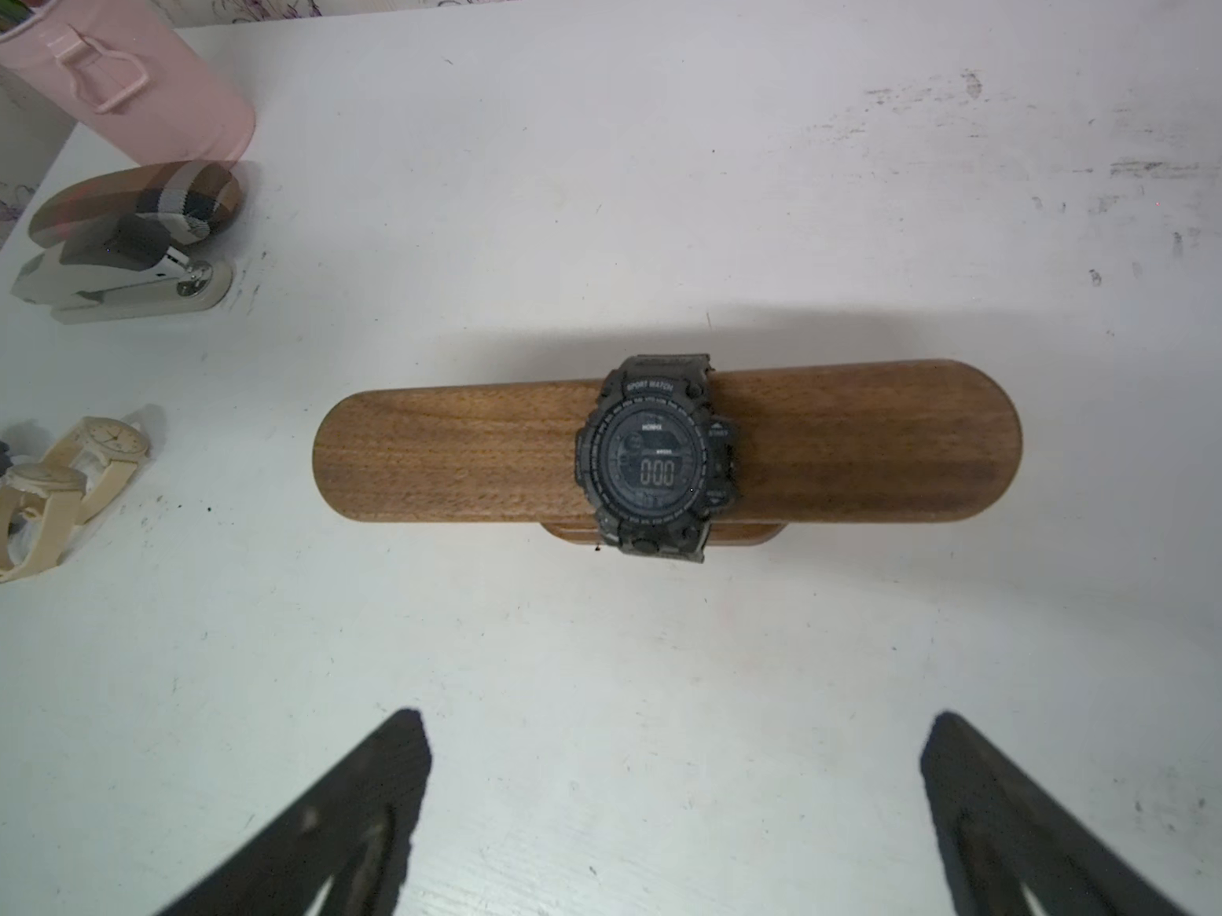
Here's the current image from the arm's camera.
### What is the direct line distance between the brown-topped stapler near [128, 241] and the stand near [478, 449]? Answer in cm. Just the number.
31.8

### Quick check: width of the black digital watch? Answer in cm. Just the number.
5.1

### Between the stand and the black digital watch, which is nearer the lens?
black digital watch

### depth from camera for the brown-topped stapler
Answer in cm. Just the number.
32.9

